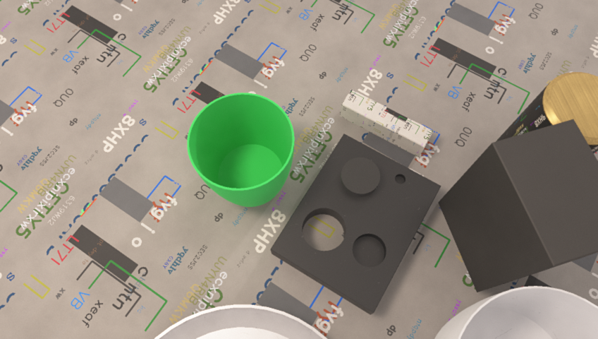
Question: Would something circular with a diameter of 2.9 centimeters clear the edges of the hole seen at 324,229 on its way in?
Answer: yes

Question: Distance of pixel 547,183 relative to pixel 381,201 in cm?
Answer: 15.7

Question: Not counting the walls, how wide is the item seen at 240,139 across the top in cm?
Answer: 8.9

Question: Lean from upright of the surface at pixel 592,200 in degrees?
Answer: 90

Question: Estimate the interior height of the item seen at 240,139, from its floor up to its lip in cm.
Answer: 8.3

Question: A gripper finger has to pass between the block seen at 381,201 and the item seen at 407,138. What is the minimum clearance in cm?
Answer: 2.6

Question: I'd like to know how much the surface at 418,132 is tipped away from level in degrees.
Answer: 0

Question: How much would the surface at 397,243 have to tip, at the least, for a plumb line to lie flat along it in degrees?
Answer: 90

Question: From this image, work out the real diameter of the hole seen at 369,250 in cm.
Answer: 3.1

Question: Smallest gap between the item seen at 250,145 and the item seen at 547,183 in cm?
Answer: 14.5

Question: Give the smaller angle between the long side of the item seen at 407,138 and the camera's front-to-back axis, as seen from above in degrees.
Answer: 58

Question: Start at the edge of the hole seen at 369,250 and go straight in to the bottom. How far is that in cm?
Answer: 1.1

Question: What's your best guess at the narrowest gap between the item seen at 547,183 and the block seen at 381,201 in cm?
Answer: 0.7

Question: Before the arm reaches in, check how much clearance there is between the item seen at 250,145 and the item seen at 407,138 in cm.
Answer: 7.4

